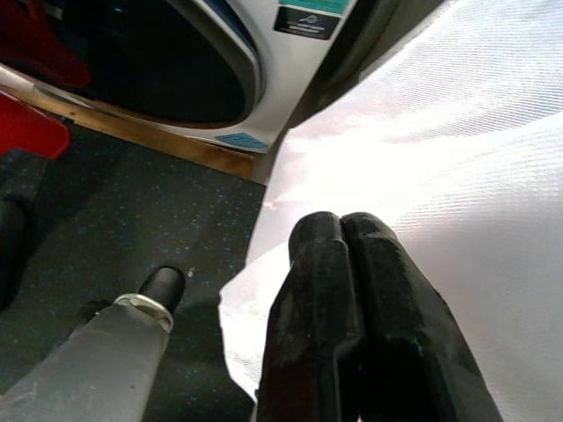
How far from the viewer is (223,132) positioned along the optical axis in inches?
23.87

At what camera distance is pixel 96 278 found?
623 millimetres

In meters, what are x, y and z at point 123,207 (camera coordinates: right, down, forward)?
(-0.286, -0.001, 0.638)

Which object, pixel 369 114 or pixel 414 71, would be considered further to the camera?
pixel 369 114

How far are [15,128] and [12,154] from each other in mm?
131

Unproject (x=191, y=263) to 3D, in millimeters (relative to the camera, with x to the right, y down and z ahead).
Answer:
(-166, 101, 648)

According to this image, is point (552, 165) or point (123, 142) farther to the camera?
point (123, 142)

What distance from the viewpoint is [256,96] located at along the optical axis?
371 mm

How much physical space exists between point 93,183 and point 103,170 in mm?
28

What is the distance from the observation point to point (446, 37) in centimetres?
15.2

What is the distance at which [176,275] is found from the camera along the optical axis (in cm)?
62.9

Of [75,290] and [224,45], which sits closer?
[224,45]

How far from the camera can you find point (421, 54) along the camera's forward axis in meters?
0.164

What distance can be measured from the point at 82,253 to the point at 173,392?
0.972ft

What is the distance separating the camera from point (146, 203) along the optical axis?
0.644m

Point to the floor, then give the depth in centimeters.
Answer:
(133, 211), 64.0 centimeters

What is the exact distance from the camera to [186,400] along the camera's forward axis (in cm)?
63.5
